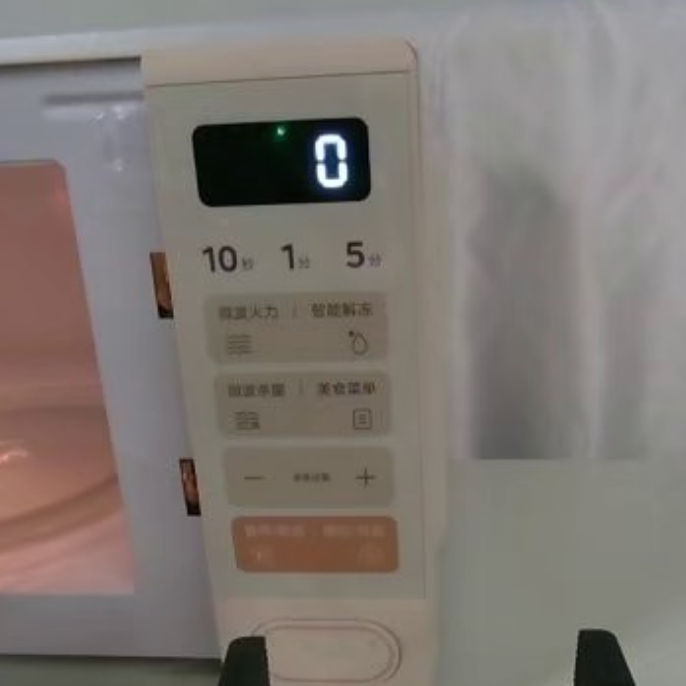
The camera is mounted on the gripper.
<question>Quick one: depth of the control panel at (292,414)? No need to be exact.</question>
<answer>approx. 26 cm</answer>
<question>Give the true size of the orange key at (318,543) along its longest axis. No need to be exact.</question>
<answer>approx. 6 cm</answer>
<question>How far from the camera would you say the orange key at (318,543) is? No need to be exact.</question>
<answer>approx. 28 cm</answer>
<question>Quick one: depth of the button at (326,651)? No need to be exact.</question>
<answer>approx. 29 cm</answer>
